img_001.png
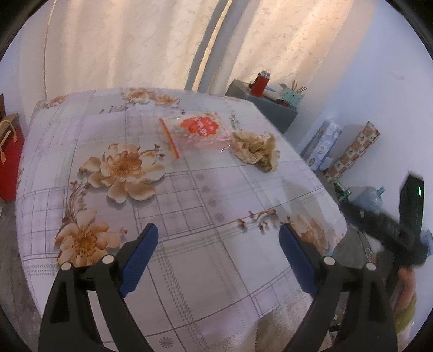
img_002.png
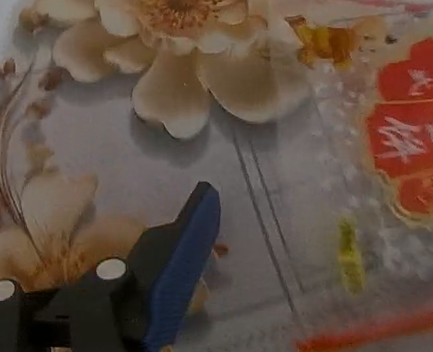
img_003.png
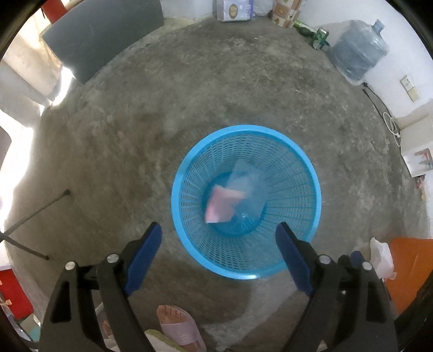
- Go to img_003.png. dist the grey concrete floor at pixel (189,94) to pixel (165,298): 62 cm.
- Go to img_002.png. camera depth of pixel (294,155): 14 cm.
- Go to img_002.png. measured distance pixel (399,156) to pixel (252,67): 7 cm.
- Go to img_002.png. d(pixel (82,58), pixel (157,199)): 6 cm.
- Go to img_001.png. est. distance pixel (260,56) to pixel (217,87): 46 cm.
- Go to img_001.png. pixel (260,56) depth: 96 cm.
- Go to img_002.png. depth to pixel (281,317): 13 cm.
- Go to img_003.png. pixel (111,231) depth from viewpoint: 39 cm.
